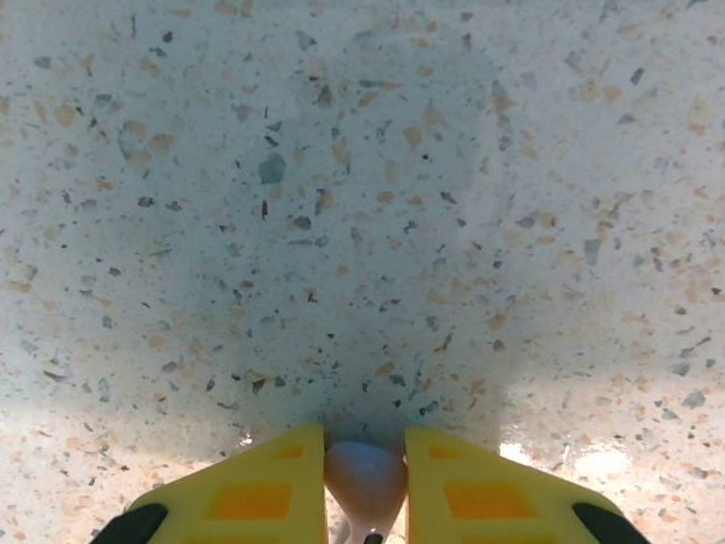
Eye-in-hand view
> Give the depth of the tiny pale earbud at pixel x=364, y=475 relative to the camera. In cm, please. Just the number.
8.6
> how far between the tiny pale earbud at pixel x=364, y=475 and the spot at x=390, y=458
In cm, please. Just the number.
0.6
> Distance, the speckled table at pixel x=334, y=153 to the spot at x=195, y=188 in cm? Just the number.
2.4
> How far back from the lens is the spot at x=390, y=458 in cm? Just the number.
8.8
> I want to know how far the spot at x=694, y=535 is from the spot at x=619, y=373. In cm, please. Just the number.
4.1
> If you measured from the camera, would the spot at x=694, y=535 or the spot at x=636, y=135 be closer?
spot at x=636, y=135
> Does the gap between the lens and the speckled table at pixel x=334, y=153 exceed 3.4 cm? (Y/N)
Y
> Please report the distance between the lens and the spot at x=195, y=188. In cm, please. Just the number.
8.1
